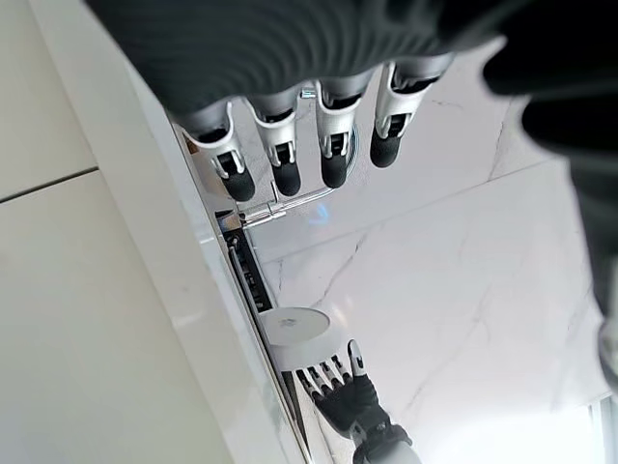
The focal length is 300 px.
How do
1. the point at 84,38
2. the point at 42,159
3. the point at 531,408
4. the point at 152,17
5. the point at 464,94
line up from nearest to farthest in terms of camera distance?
the point at 152,17 → the point at 84,38 → the point at 42,159 → the point at 464,94 → the point at 531,408

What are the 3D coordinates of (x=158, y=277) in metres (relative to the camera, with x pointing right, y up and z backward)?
(-0.100, -0.018, -0.194)

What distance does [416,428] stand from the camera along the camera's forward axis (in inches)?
36.91

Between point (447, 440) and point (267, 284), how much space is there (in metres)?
0.755

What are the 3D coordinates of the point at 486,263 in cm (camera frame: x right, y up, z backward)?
(48.4, -4.0, -87.0)

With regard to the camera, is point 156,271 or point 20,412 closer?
point 156,271

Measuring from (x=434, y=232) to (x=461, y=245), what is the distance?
3.51 inches

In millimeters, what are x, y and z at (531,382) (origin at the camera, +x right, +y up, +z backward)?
(663, -410, -941)

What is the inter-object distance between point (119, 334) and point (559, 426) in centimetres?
129.6

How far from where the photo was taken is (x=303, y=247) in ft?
2.661

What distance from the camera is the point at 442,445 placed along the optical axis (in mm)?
960

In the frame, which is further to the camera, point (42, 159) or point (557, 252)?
point (557, 252)

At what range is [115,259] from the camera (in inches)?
10.52

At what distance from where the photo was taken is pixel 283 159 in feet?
0.512

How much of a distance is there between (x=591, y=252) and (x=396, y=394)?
946 mm

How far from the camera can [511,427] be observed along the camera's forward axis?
969 mm

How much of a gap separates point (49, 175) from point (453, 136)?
0.825 m

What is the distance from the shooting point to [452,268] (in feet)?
2.830

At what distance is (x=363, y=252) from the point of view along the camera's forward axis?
32.87 inches

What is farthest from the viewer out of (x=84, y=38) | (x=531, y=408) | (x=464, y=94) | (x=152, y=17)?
(x=531, y=408)

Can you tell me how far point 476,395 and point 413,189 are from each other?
0.667 m

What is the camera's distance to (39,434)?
28.0 centimetres
